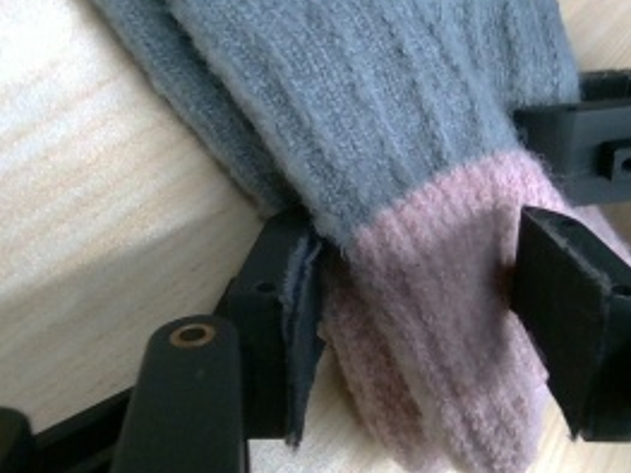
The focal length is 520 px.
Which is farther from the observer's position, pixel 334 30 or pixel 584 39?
pixel 584 39

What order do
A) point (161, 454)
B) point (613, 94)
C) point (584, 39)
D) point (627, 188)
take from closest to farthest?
point (161, 454) → point (627, 188) → point (613, 94) → point (584, 39)

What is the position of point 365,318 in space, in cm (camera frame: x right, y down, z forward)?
(1.0, 1.6, 10.4)

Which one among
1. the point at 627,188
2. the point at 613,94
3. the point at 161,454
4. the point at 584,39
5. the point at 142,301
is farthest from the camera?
the point at 584,39

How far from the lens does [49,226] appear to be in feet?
0.28

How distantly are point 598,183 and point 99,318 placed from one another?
0.11 m

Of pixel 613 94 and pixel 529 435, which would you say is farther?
pixel 613 94

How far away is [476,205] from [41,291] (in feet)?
0.27

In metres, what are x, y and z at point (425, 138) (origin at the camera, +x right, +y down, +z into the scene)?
(0.023, -0.020, 0.106)

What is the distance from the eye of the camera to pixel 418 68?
107 millimetres

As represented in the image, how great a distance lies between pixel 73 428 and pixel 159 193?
45mm

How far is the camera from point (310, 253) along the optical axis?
8.3cm

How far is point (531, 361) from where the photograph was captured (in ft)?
0.38

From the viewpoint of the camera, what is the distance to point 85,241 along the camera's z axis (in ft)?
0.29

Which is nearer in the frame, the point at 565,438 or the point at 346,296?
the point at 346,296

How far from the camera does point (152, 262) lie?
9.4cm

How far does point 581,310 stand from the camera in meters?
0.07

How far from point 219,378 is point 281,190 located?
0.172 ft

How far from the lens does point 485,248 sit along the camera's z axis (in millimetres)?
109

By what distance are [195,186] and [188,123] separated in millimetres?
12

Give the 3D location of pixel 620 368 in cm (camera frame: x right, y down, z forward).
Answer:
(4.1, 1.8, 6.6)

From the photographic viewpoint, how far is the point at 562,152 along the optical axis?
0.369 feet
